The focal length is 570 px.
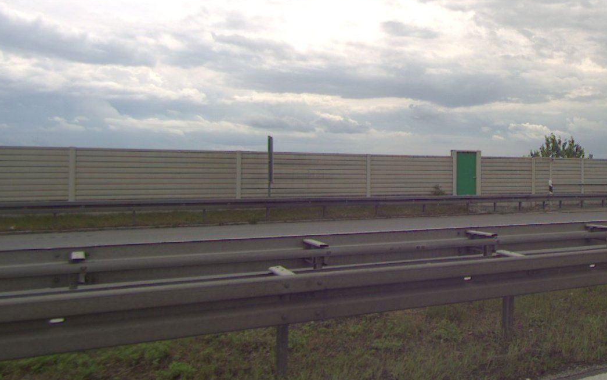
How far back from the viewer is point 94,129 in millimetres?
10335

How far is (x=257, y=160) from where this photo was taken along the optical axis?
2060 cm

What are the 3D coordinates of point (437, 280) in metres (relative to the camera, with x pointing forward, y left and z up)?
(4.11, -0.98, -0.64)

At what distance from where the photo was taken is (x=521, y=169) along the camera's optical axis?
24.2m

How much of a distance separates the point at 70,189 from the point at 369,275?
24.9 ft

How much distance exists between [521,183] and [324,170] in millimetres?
9148

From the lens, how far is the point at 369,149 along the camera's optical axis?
2207cm

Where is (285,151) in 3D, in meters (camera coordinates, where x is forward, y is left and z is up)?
(20.94, 0.59, 1.33)

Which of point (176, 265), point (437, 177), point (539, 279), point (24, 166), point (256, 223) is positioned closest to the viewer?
point (539, 279)

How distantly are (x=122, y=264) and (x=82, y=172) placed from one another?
5.88m

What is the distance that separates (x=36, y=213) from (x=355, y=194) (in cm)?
1151

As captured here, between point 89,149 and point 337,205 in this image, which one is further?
point 337,205

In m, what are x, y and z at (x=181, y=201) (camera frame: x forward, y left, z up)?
(18.05, 3.56, -0.30)

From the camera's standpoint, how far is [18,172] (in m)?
9.90

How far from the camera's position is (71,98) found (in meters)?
10.3

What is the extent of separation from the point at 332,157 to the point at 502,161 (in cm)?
786

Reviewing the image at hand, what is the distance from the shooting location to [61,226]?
403 inches

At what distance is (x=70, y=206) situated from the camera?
1017 centimetres

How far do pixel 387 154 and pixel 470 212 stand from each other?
14.1 feet

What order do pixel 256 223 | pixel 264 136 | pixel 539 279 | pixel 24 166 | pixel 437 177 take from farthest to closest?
1. pixel 437 177
2. pixel 264 136
3. pixel 256 223
4. pixel 24 166
5. pixel 539 279

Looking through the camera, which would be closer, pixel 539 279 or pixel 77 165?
pixel 539 279

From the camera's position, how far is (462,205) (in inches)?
860
